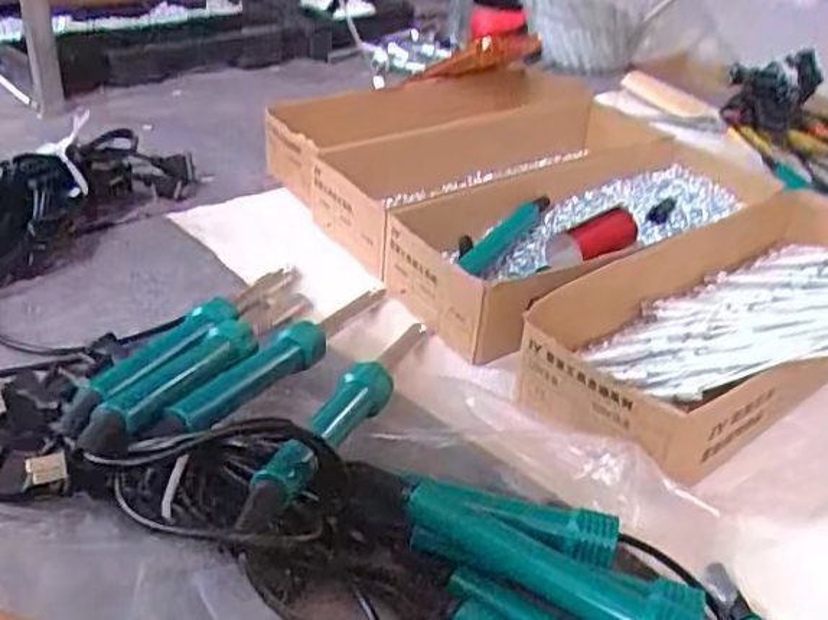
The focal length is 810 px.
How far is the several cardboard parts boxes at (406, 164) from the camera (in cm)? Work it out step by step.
Edge pixels: (268, 173), (588, 124)
Real size parallel to the image plane ~ 25.1 cm
Size in pixels = sqrt((588 - 268)**2 + (173 - 124)**2) = 324 px
Distance = focal length * real size / size in pixels = 810 * 25.1 / 324 = 62.8 cm
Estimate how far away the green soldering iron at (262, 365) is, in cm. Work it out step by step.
Edge pixels: (144, 436), (383, 294)
Real size parallel to the image plane ~ 14.6 cm
Size in pixels = sqrt((383 - 144)**2 + (436 - 294)**2) = 278 px
Distance = focal length * real size / size in pixels = 810 * 14.6 / 278 = 42.5 cm
